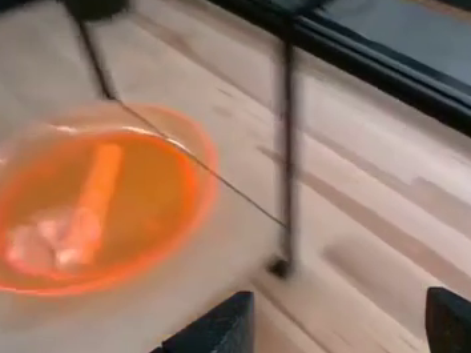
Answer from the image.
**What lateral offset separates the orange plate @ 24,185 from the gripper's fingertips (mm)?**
left by 188

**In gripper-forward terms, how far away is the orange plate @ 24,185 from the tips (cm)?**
17

